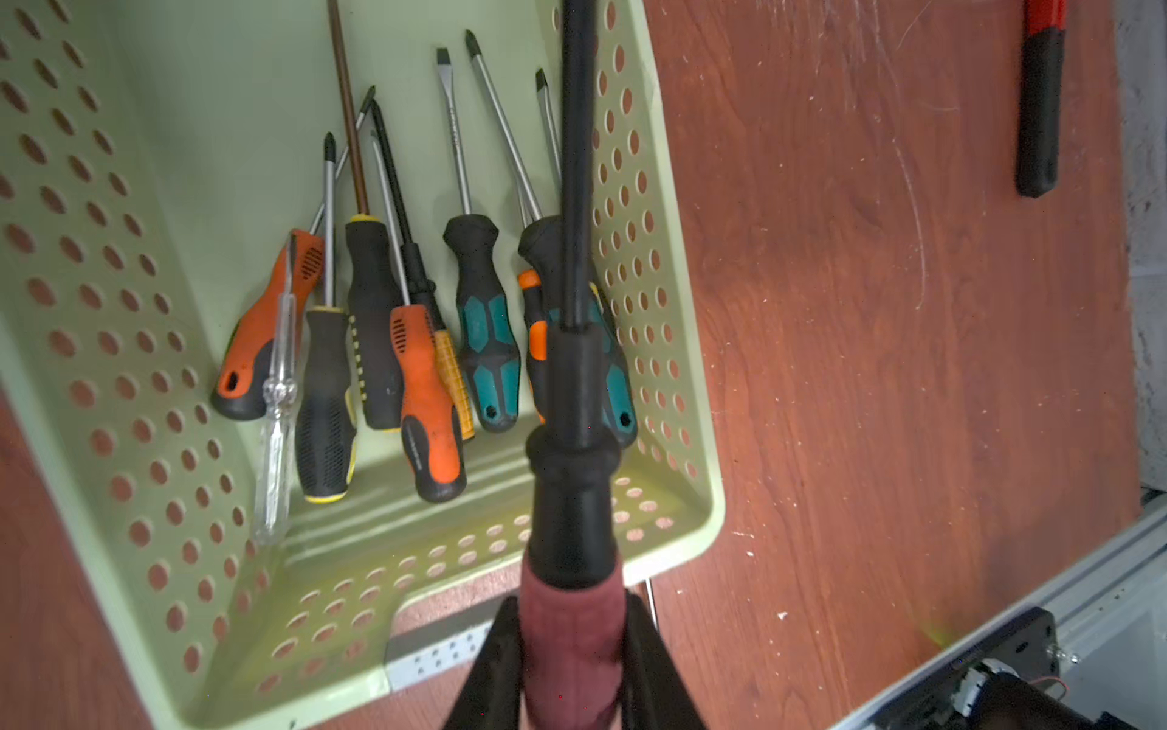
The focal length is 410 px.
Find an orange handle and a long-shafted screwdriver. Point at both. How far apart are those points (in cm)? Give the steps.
Orange handle: pixel (431, 429), depth ~ 18.6 cm
Long-shafted screwdriver: pixel (374, 297), depth ~ 19.2 cm
Difference across the image ~ 6.4 cm
Depth difference = 19.2 - 18.6 = 0.6 cm
Distance = sqrt(difference across the image**2 + depth difference**2) = sqrt(6.4**2 + 0.6**2) = 6.4 cm
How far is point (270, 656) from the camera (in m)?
0.15
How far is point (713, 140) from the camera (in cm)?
25.5
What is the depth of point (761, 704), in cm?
30.3
